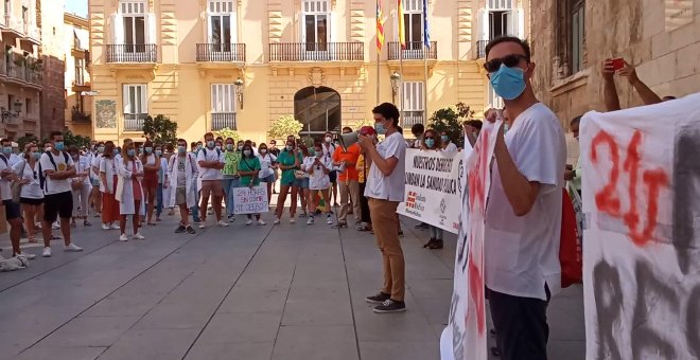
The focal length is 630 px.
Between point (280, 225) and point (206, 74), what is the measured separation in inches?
955

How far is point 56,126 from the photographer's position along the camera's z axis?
51062 mm

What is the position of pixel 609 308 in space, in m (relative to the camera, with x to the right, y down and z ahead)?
(0.97, 0.48, 2.35)

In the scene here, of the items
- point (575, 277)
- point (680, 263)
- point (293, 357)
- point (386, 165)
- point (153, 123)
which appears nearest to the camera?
point (680, 263)

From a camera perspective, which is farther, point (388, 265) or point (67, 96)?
point (67, 96)

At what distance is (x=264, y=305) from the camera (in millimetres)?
6555

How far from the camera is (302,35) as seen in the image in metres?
35.7

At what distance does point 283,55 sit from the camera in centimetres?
3578

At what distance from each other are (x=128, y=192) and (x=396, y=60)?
84.1 ft

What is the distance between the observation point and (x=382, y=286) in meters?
7.41

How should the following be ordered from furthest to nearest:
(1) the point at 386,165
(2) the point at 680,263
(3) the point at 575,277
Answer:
1. (1) the point at 386,165
2. (3) the point at 575,277
3. (2) the point at 680,263

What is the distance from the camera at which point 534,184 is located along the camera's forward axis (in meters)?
2.72

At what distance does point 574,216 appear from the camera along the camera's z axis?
9.91 feet

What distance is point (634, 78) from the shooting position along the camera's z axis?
412cm

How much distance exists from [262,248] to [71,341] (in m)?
5.17

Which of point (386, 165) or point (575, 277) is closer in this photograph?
point (575, 277)

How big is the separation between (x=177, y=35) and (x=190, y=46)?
929 millimetres

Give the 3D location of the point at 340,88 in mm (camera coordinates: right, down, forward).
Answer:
(-520, -5292, 36438)

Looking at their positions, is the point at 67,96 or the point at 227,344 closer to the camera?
the point at 227,344

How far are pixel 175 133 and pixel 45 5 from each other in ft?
71.5

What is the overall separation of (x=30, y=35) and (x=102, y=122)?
13.9 meters

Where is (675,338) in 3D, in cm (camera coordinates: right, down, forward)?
(98, 48, 190)

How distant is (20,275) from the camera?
8.45 meters
